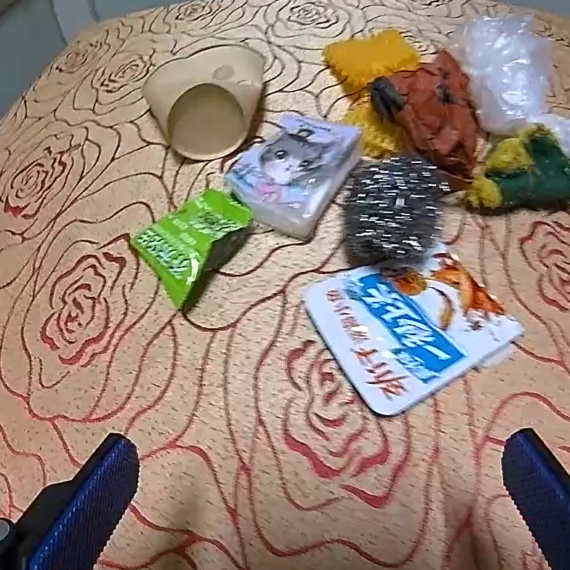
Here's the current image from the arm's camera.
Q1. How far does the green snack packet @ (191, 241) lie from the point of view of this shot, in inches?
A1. 8.1in from the camera.

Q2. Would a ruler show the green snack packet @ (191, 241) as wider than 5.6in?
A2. No

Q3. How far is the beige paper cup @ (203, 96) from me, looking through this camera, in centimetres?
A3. Roughly 23.2cm.

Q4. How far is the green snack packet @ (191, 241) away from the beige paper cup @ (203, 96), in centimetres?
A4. Roughly 9.6cm.

